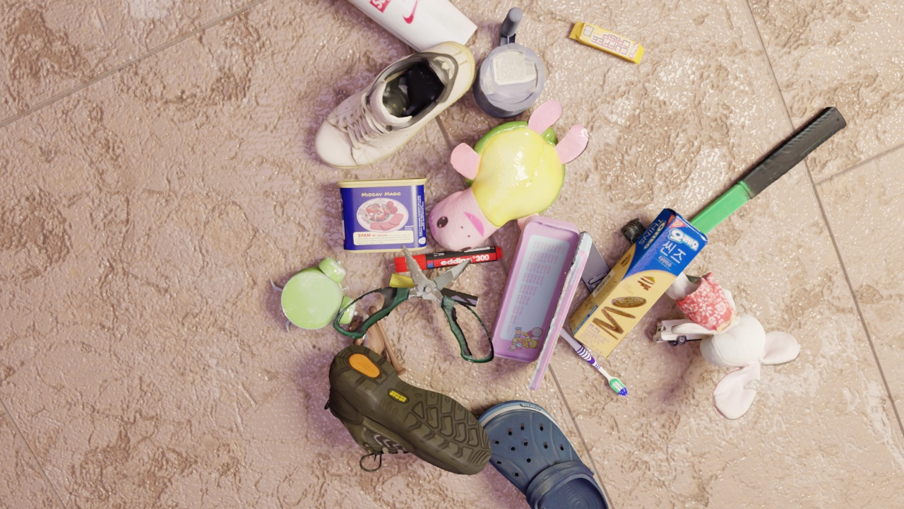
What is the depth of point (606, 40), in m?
0.84
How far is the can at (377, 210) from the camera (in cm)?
85.5
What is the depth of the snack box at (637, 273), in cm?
85.0
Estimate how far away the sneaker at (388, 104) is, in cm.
78.6
